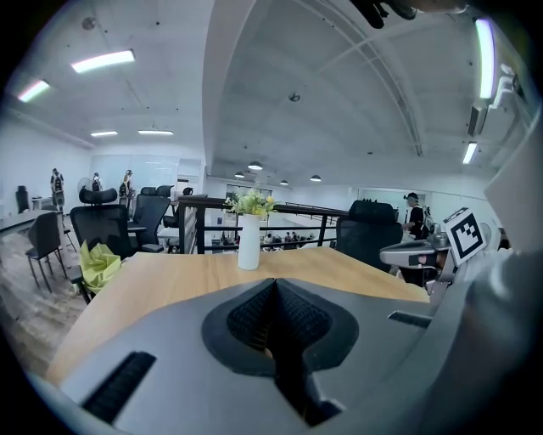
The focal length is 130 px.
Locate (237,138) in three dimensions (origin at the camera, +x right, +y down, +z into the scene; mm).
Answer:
(-1276, -2853, 4156)

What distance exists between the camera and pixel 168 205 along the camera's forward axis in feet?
4.123

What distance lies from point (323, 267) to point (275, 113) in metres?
3.825

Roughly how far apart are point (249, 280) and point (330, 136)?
463.9cm

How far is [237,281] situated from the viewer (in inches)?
16.57

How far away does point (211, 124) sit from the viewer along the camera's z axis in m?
1.670

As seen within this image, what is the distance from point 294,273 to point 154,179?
527.7cm

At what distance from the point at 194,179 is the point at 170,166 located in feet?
3.316

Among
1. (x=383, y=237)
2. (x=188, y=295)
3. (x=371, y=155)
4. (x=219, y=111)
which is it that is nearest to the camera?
(x=188, y=295)

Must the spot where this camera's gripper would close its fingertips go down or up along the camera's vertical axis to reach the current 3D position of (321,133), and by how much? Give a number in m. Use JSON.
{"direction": "up", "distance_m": 2.675}

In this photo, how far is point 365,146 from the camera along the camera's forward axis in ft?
11.655

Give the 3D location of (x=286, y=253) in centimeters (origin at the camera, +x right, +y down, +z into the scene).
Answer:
(8.3, 21.9, 73.2)

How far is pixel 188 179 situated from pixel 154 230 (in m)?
4.089

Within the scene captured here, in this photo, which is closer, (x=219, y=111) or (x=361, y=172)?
(x=219, y=111)

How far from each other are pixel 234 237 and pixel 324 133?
22.052 ft

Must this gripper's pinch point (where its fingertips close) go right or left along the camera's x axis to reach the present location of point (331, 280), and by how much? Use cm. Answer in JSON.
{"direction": "right", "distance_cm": 24.2}

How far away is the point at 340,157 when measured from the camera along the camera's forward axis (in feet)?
15.317

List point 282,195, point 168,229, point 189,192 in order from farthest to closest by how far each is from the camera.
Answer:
1. point 282,195
2. point 189,192
3. point 168,229

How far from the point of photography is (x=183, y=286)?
333 mm

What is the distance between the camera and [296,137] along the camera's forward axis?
12.824ft

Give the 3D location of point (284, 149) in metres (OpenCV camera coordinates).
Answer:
(0.494, -2.685, 4.753)

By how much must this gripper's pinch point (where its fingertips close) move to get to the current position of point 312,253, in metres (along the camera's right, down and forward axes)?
(0.248, 0.183, 0.665)

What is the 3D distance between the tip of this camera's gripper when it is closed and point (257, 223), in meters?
0.410

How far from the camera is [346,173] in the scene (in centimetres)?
505.6

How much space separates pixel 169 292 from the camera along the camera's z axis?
0.947 ft

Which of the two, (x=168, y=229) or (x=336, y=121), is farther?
(x=336, y=121)
